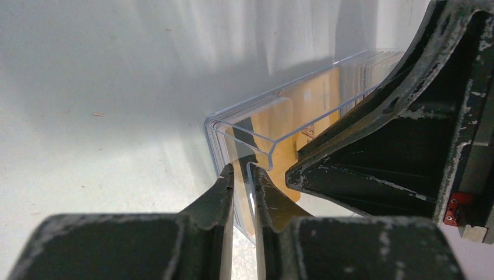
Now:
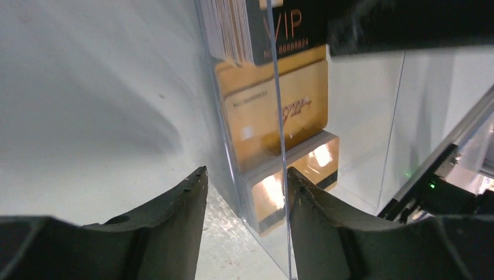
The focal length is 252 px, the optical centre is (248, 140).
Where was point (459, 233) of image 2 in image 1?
on the gripper
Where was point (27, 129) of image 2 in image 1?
[127, 105]
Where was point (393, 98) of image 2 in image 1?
hidden
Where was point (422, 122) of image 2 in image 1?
hidden
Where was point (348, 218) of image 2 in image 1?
on the gripper
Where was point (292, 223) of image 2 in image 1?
on the gripper
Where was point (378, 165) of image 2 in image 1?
hidden
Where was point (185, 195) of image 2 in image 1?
on the gripper
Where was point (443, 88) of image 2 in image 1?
hidden
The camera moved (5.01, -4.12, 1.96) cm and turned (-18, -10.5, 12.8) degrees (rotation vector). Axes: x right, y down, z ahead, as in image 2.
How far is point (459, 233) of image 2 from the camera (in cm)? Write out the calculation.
Match in image 1: it moves with the camera, so can't triangulate
Estimated depth ≈ 3.3 cm
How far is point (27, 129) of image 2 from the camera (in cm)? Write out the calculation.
Match in image 1: (127, 105)
Lens distortion: small
Corrected for the turn = (127, 105) rotated by (18, 10.5, -12.8) degrees = (159, 48)
Disparity in x = 159 − 27 = 132 px
Pixels from centre = 159 − 248 = -89 px
Depth = (focal length × move right − pixels from centre × move ahead) / disparity = (252 × 5.01 − (-89) × 1.96) / 132 = (1262.52 − (-174.44)) / 132 = 1436.96 / 132 = 10.9 cm
